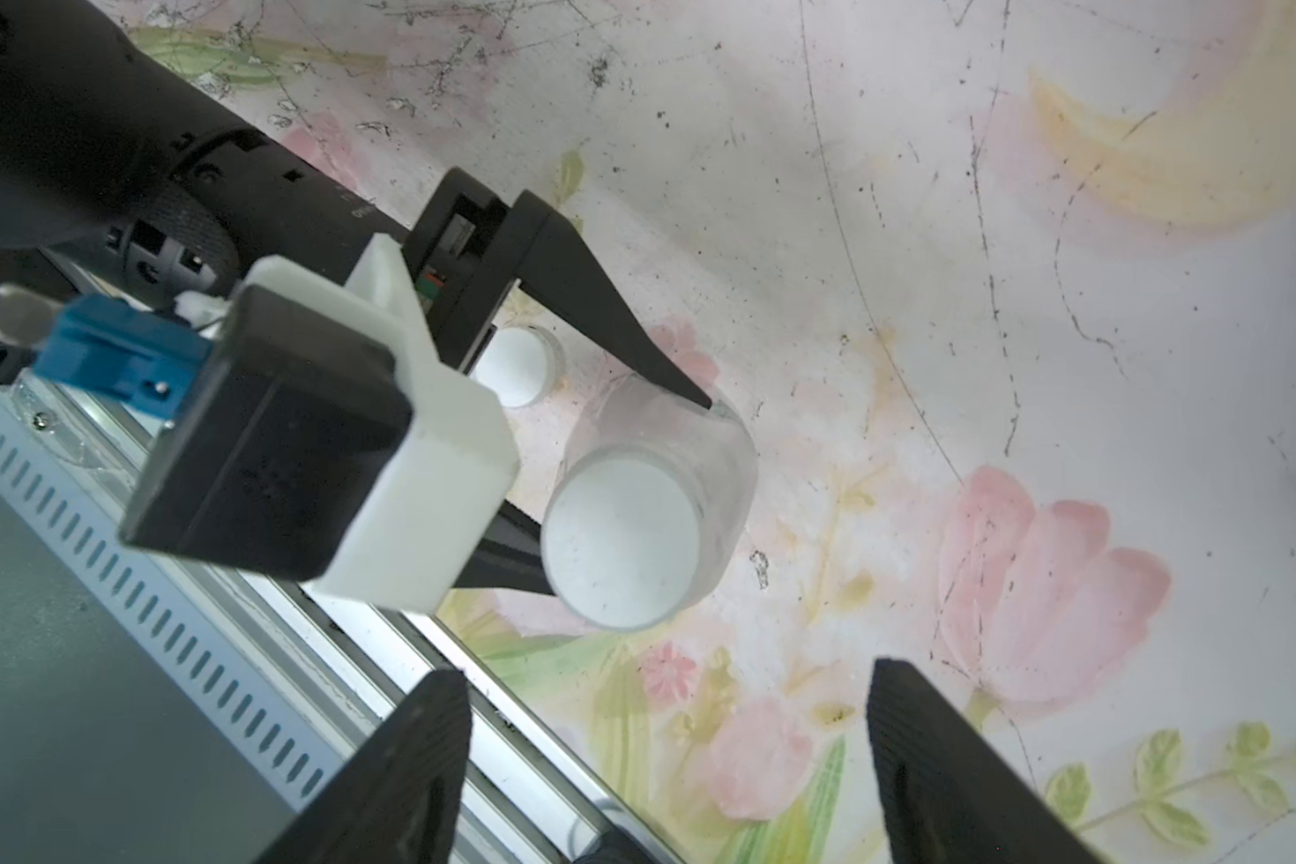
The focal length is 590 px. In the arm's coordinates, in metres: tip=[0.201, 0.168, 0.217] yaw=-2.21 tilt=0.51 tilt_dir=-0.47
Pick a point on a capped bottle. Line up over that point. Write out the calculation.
Capped bottle: at (650, 510)
Spot straight below the gripper: (682, 602)
Gap right in the image ≈ -0.008 m
Gap up in the image ≈ 0.019 m
Image right, in the arm's axes = (cos(yaw), sin(yaw)) = (cos(-2.21), sin(-2.21)) = (-0.597, -0.803)
Image up, in the arm's axes = (-sin(yaw), cos(yaw)) = (0.803, -0.597)
Move = gap right × image right + gap up × image up = -0.008 × (-0.597, -0.803) + 0.019 × (0.803, -0.597) = (0.020, -0.005) m
Target = tip + move = (0.201, 0.168) + (0.020, -0.005) = (0.221, 0.163) m
Distance to move = √(0.020² + (-0.005)²) = 0.021 m
Lined up before the move (within 0.02 m)? 0.021 ≥ 0.02, so no
